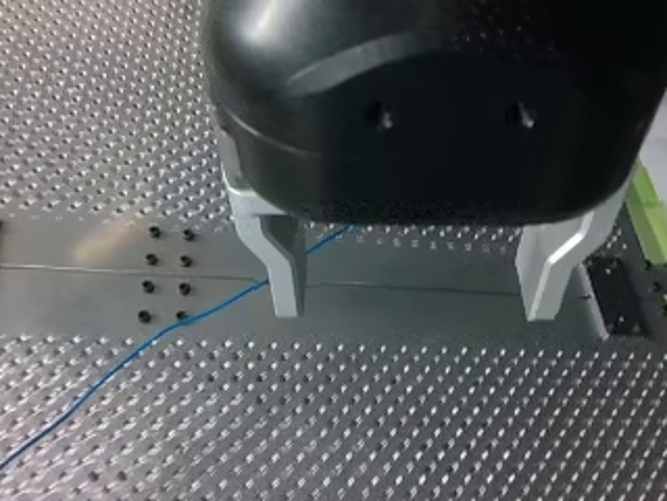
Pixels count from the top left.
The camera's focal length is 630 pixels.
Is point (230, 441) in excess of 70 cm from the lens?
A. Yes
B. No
B
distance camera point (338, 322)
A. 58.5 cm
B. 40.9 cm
A
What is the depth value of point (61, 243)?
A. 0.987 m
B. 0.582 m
B
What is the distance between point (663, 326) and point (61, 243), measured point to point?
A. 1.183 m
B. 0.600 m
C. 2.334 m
B
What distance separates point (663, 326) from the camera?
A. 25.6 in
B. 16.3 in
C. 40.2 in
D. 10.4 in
A
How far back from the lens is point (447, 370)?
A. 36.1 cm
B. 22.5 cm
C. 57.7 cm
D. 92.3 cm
C
